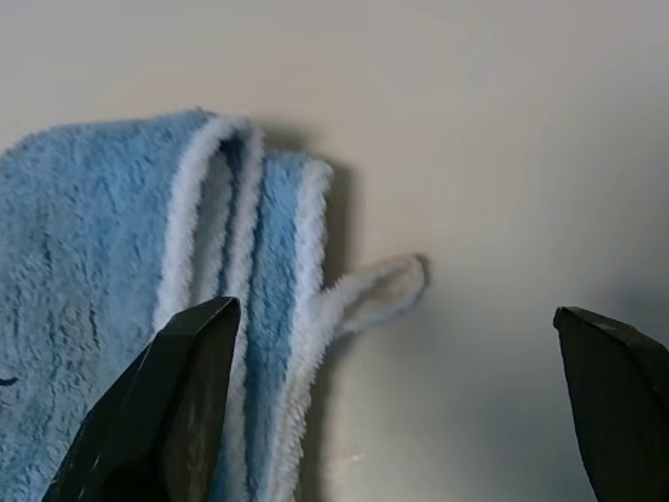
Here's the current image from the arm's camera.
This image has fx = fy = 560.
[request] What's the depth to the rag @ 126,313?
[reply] The camera is 17.1 cm from the rag @ 126,313.
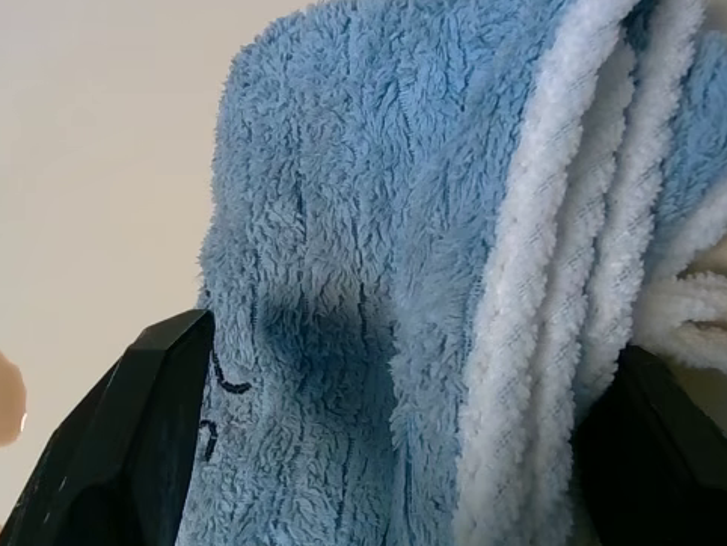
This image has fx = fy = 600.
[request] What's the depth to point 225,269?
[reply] The camera is 13.1 cm from point 225,269.
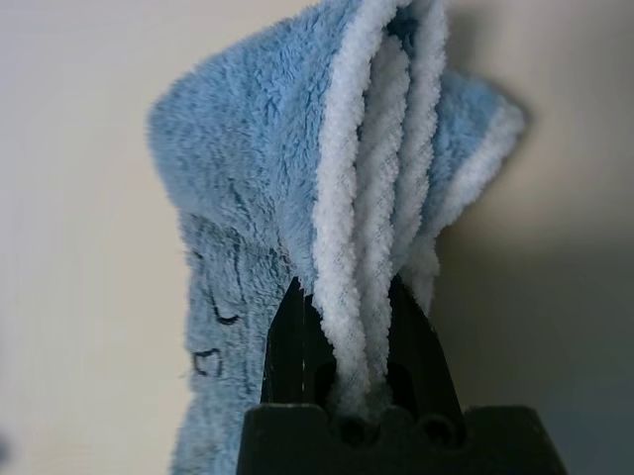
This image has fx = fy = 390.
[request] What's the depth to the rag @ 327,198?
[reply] The camera is 8.9 cm from the rag @ 327,198.
